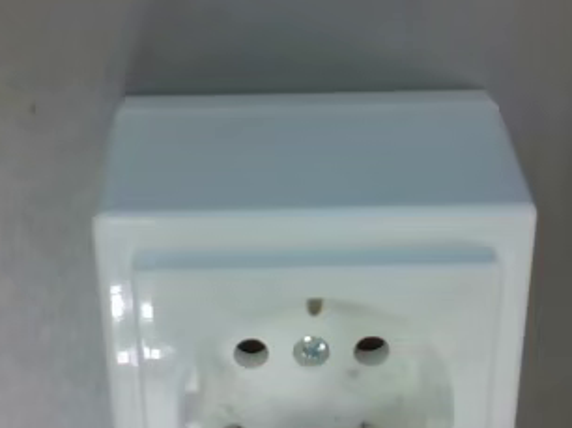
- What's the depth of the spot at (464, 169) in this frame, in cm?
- Roughly 16.5 cm
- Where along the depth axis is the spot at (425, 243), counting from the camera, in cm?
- Roughly 15.4 cm
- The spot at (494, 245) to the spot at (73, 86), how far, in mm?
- Roughly 79 mm
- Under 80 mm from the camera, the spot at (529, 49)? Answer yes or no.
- No
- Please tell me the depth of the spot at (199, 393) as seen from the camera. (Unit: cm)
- Roughly 16.5 cm
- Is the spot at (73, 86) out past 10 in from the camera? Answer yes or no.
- No
